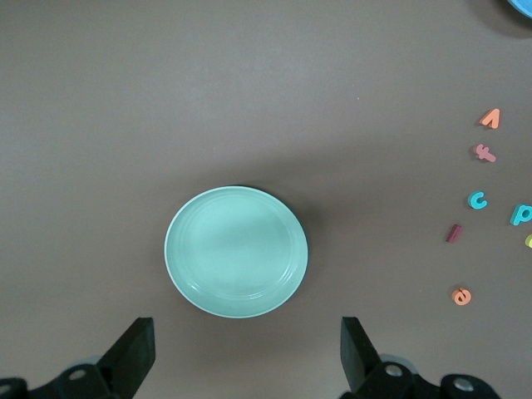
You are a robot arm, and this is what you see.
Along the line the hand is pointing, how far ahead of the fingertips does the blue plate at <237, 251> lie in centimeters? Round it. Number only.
30
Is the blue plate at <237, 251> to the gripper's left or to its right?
left
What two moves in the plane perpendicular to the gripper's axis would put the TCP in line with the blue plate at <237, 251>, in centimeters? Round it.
4 left, then 3 down
